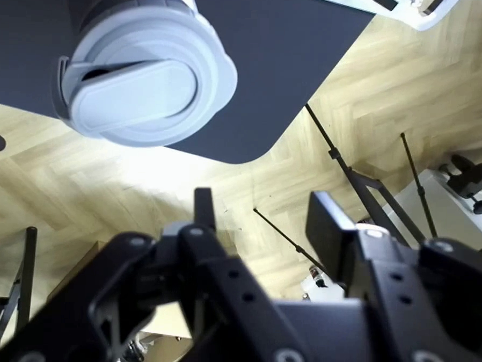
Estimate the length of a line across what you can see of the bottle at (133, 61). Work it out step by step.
True span ≈ 9.3 cm
Edges: (58, 61), (232, 61)
Span in pixels = 232 - 58 = 174 px
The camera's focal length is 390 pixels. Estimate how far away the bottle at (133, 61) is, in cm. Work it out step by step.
Depth = focal length × true span / span in pixels = 390 × 9.3 / 174 = 20.8 cm
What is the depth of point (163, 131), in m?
0.241
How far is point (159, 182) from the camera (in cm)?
166.6
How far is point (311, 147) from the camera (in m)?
1.704
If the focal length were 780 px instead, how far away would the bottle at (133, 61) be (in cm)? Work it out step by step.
Depth = focal length × true span / span in pixels = 780 × 9.3 / 174 = 41.7 cm
